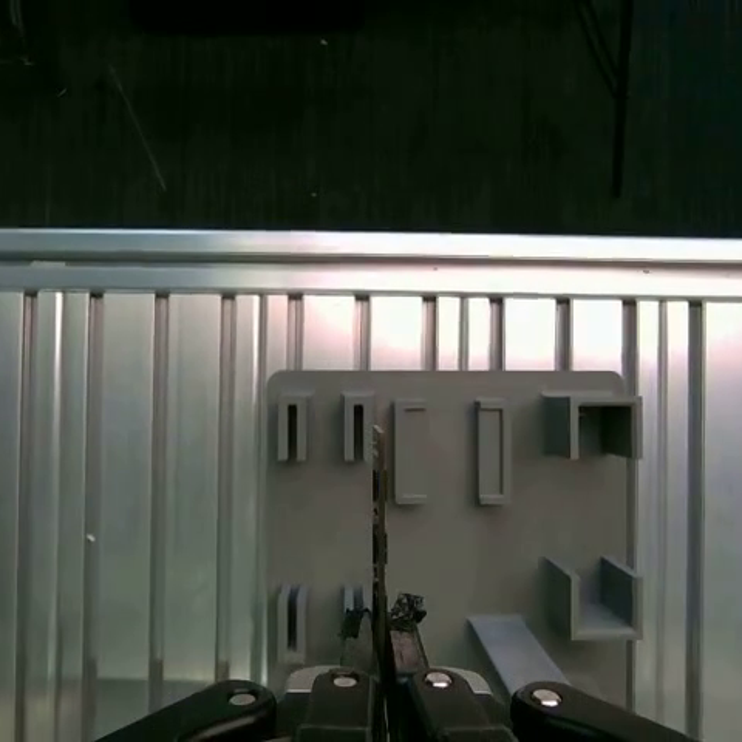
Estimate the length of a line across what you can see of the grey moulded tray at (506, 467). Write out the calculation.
True span ≈ 20.9 cm
Edges: (264, 534), (626, 536)
Span in pixels = √((626 − 264)² + (536 − 534)²) = 362 px
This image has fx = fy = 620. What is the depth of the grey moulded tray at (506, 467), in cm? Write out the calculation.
Depth = focal length × true span ÷ span in pixels = 620 × 20.9 ÷ 362 = 35.8 cm
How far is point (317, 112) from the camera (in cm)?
118.7
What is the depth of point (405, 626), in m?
0.14
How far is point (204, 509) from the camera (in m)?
0.36
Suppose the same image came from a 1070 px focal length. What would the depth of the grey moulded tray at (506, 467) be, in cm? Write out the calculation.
Depth = focal length × true span ÷ span in pixels = 1070 × 20.9 ÷ 362 = 61.8 cm
